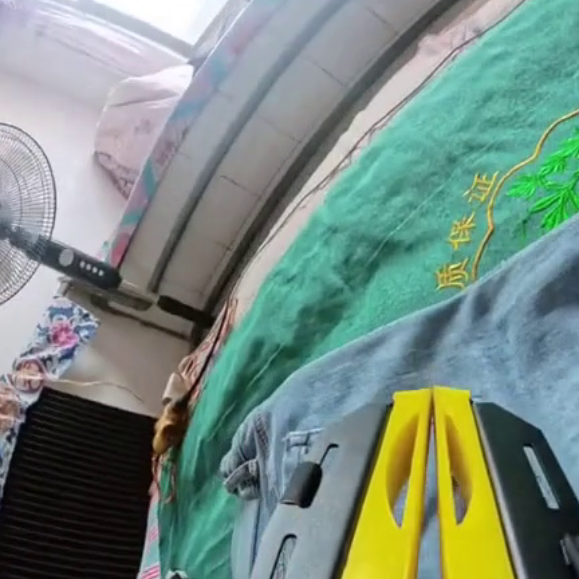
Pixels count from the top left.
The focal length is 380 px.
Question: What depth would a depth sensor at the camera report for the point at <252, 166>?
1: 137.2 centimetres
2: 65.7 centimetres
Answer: 1

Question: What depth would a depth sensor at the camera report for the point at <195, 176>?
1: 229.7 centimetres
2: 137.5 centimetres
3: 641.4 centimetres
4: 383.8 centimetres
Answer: 2

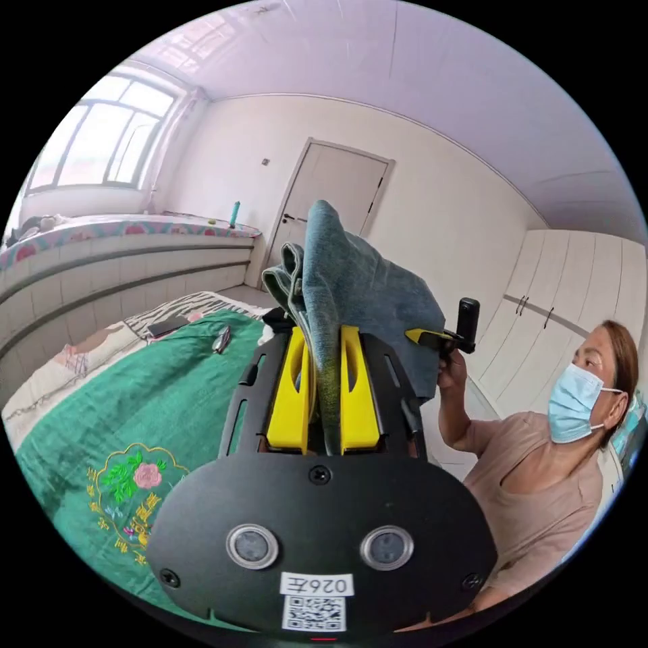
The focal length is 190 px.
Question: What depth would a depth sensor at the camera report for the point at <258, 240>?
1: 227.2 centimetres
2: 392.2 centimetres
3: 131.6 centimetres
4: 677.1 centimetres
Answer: 1

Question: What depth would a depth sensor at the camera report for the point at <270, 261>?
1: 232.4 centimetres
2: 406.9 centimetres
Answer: 1

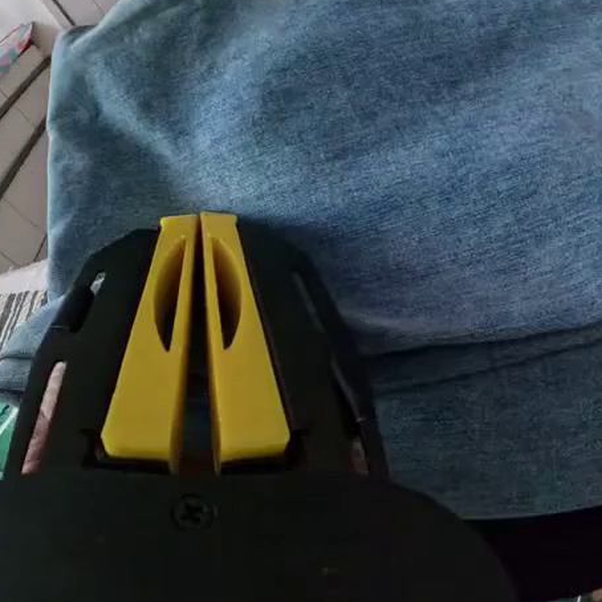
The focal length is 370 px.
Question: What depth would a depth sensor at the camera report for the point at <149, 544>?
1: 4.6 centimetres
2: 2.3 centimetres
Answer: 1

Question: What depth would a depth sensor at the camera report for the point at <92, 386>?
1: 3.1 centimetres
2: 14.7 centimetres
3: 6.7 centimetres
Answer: 3

